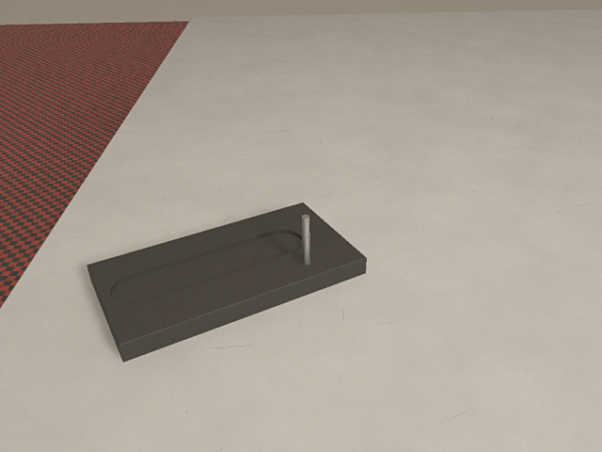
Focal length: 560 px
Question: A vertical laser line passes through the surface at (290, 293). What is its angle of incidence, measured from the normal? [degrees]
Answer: 90

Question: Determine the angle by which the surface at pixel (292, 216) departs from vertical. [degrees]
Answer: 90

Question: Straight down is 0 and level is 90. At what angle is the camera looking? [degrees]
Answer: 58

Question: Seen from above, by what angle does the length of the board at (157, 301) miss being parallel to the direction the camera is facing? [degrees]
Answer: 61

